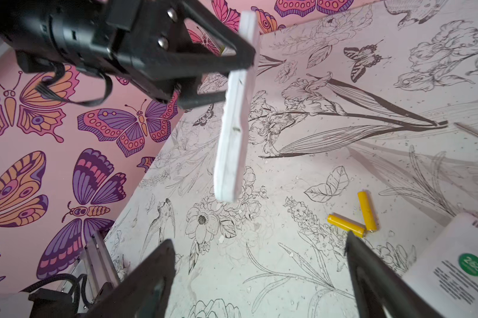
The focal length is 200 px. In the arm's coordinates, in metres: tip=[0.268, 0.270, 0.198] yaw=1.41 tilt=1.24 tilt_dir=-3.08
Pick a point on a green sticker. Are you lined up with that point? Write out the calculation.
Green sticker: pixel (470, 270)
Spot straight below the gripper: (354, 287)
Error right in the picture ≈ 0.099 m
Error up in the picture ≈ 0.004 m
Picture right, in the arm's axes = (cos(yaw), sin(yaw)) = (cos(1.41), sin(1.41)) = (0.160, 0.987)
Picture up, in the arm's axes = (-sin(yaw), cos(yaw)) = (-0.987, 0.160)
Move = error right · picture right + error up · picture up = 0.099 · (0.160, 0.987) + 0.004 · (-0.987, 0.160) = (0.012, 0.098) m
New position = tip + move = (0.268, 0.270) + (0.012, 0.098) = (0.280, 0.368) m
Length of the move = √(0.012² + 0.098²) = 0.099 m
Lined up (within 0.02 m)? 0.099 ≥ 0.02, so no
